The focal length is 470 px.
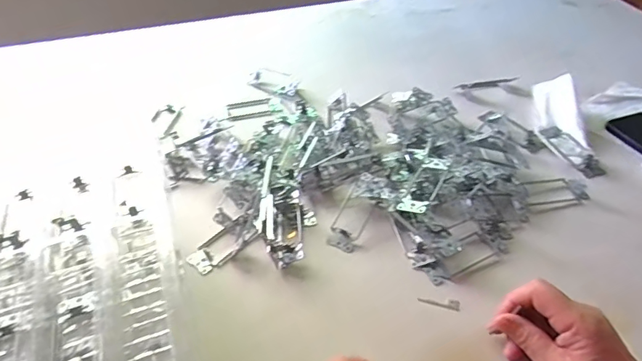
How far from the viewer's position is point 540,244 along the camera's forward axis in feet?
1.80

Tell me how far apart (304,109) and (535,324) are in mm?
455

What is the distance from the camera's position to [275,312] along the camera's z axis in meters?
0.51

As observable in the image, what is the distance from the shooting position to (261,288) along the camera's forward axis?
52.2cm

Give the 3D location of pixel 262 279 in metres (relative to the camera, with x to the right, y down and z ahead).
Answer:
(-0.065, 0.110, 0.528)

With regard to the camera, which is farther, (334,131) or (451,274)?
(334,131)

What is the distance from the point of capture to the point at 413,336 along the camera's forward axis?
0.48 meters

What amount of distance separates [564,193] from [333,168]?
294mm

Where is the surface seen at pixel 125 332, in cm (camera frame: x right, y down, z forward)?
(-15.3, 11.9, 37.0)

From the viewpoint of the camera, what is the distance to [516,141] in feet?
2.20

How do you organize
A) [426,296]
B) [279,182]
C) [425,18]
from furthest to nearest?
1. [425,18]
2. [279,182]
3. [426,296]

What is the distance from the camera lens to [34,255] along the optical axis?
433 mm

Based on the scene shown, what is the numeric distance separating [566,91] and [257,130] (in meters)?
0.45

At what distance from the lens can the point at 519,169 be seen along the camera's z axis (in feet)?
1.97

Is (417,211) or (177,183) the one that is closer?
(417,211)

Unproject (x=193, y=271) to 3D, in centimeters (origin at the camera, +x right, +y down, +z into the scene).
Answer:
(-14.3, 10.2, 53.0)

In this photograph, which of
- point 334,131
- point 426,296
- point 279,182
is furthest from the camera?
point 334,131

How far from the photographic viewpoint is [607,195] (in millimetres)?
582

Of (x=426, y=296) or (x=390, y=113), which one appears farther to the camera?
(x=390, y=113)

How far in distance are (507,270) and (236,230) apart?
313mm

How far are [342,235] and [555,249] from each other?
0.818 feet

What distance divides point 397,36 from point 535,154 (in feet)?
1.45

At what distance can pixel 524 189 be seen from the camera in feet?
1.90
